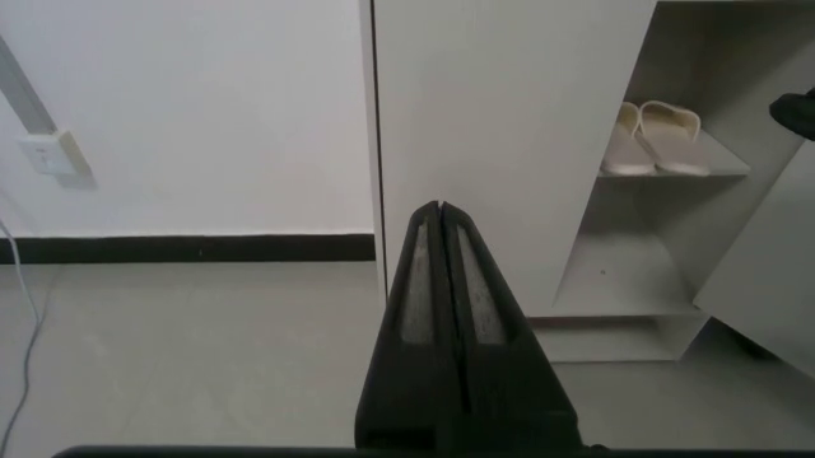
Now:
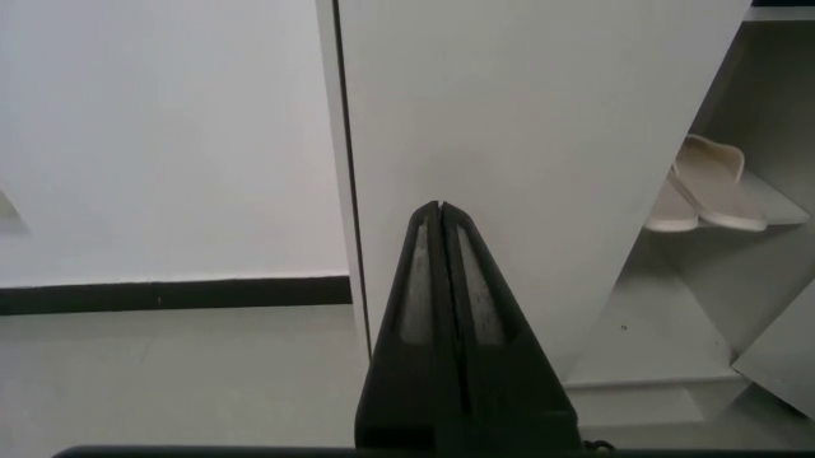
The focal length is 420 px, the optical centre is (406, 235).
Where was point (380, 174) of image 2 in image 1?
[403, 111]
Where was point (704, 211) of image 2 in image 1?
[660, 161]
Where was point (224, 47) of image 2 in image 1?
[273, 27]
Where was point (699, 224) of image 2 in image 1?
[655, 170]
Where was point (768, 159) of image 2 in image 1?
[722, 124]
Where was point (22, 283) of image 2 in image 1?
[87, 234]
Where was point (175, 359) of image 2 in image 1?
[216, 301]
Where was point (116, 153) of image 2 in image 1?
[177, 117]
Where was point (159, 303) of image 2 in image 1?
[202, 255]
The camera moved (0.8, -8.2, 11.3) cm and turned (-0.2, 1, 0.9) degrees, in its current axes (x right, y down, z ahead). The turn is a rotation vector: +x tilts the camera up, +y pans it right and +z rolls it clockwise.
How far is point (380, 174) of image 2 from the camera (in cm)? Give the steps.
Match in image 1: (403, 111)
Lens distortion: small
Corrected for the turn = (403, 111) rotated by (0.2, -1, -0.9) degrees = (394, 109)
Disparity in y = 109 - 174 = -65 px
Pixels from centre = 109 - 235 = -126 px
Depth = (focal length × move down - pixels from centre × move ahead) / disparity = (420 × (-8.2) - (-126) × 11.3) / (-65) = (-3444 - (-1423.8)) / (-65) = -2020.2 / (-65) = 31.1 cm
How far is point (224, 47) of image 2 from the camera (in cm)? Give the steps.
Match in image 1: (273, 27)
Lens distortion: small
Corrected for the turn = (273, 27) rotated by (0.2, -1, -0.9) degrees = (261, 26)
Disparity in x = 261 - 224 = 37 px
Pixels from centre = 261 - 406 = -145 px
Depth = (focal length × move right - pixels from centre × move ahead) / disparity = (420 × 0.8 - (-145) × 11.3) / 37 = (336 - (-1638.5)) / 37 = 1974.5 / 37 = 53.4 cm
